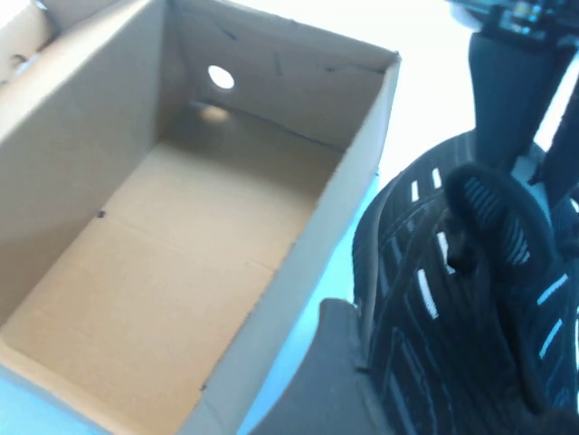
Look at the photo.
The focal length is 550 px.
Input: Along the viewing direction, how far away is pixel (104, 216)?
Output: approx. 49.3 cm
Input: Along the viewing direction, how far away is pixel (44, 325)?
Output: approx. 43.6 cm
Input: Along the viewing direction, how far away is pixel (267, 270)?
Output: approx. 45.5 cm
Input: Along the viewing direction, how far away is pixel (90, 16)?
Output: approx. 54.5 cm
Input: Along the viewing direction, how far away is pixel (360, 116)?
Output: approx. 47.7 cm
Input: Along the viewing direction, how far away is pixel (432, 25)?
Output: approx. 61.4 cm
